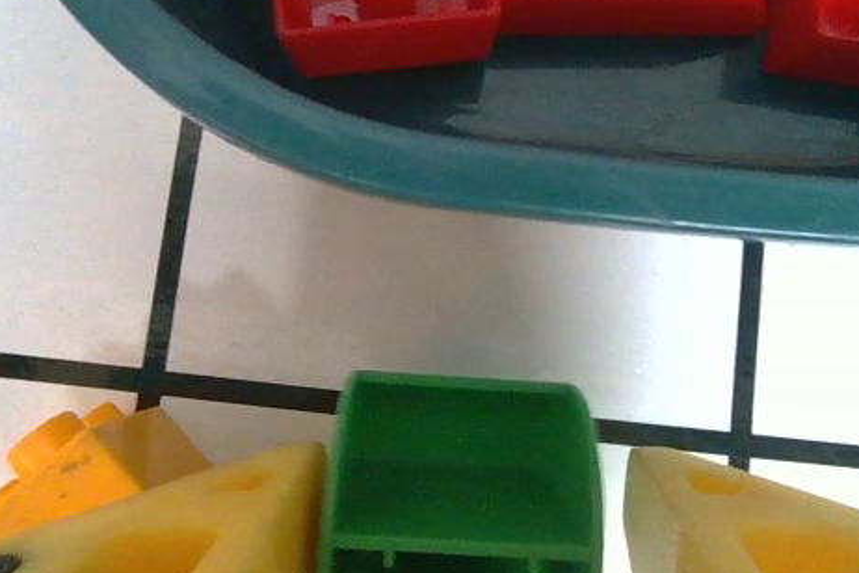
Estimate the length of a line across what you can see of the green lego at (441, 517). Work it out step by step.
Actual size: about 3.0 cm
Edges: (324, 513), (600, 524)
Size in pixels = sqrt((600 - 324)^2 + (524 - 513)^2) = 276 px
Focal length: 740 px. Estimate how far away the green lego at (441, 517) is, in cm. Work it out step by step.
Distance = focal length * actual size / size in pixels = 740 * 3.0 / 276 = 8.0 cm
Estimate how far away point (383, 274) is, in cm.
12.5
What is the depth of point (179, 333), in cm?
12.2
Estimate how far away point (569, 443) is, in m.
0.089
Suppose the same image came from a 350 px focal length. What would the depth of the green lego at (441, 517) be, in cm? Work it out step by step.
Distance = focal length * actual size / size in pixels = 350 * 3.0 / 276 = 3.8 cm
